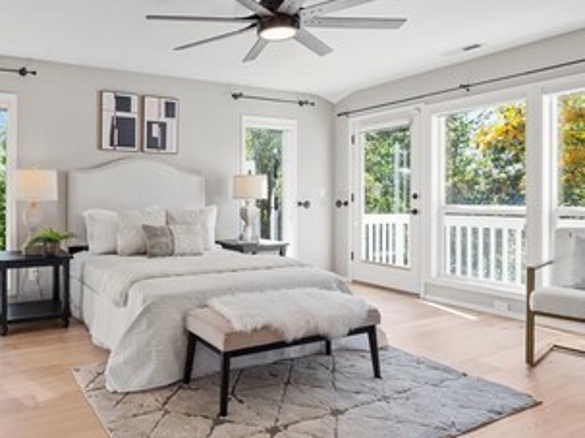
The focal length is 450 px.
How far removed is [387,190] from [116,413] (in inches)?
185

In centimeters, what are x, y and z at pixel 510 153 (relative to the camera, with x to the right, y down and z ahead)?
(203, -65, 513)

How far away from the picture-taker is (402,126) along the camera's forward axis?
236 inches

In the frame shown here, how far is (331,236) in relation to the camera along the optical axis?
6.70m

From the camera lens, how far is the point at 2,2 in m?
2.83

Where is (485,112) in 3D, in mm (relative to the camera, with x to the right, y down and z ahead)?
(1881, -1108, 5339)

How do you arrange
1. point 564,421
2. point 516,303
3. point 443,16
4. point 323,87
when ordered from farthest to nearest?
point 323,87 > point 516,303 > point 443,16 > point 564,421

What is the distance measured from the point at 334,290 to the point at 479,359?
1.14 metres

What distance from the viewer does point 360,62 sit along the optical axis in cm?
508

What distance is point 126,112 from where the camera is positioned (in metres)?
4.62

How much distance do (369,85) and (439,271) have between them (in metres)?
2.44

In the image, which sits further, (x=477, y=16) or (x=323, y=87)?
(x=323, y=87)

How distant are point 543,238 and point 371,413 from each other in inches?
117

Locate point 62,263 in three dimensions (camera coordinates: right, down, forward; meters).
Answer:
(-2.04, 0.40, 3.62)

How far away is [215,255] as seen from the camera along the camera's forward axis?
395cm

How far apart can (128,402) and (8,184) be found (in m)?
2.77

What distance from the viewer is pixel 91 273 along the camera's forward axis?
3435mm

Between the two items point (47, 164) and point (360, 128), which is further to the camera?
point (360, 128)

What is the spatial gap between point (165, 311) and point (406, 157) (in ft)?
13.5

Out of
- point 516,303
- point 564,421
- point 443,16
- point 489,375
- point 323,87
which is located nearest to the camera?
point 564,421

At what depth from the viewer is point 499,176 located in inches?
206

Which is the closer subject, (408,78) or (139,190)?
(139,190)

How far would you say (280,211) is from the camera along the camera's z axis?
20.4 feet
